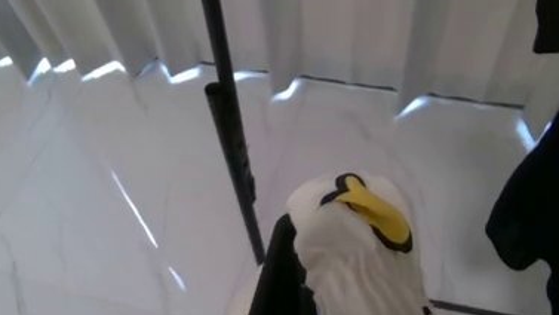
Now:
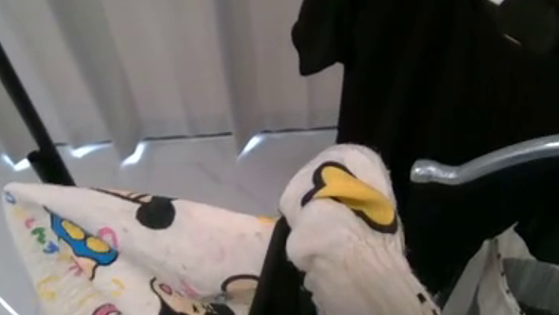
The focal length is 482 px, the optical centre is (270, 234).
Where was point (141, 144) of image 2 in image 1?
[296, 81]
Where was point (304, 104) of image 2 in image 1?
[487, 75]
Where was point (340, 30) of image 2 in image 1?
out of view
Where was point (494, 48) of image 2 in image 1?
out of view
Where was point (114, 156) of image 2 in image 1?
[267, 88]
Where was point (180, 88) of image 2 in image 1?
[354, 29]
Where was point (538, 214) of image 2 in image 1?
out of view
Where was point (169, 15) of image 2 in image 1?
out of view
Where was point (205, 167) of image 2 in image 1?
[358, 120]
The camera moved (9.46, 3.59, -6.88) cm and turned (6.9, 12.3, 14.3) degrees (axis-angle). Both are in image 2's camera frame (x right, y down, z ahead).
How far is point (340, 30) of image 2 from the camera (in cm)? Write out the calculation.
Match in image 1: out of view, so can't triangulate
Depth by eye ≈ 68.5 cm
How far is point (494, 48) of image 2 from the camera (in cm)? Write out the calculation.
Match in image 1: out of view, so can't triangulate
Depth by eye ≈ 55.2 cm
